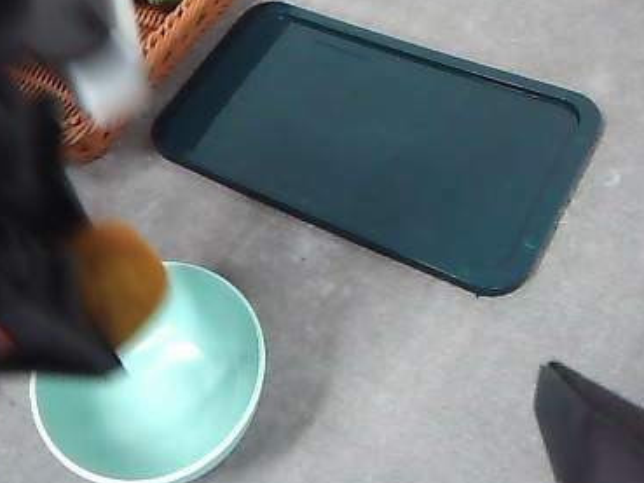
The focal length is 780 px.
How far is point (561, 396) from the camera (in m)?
0.11
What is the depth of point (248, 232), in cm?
49.9
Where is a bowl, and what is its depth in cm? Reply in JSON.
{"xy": [152, 424], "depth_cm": 43.2}
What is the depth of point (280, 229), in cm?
49.8
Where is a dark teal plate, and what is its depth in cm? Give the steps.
Position in the image: (438, 159)
Edge pixels: (207, 58), (561, 207)
Apparent size = sqrt((561 - 207)^2 + (207 - 58)^2) = 384 px
Actual size: about 26.8 cm
Depth = focal length * actual size / apparent size = 780 * 26.8 / 384 = 54.4 cm
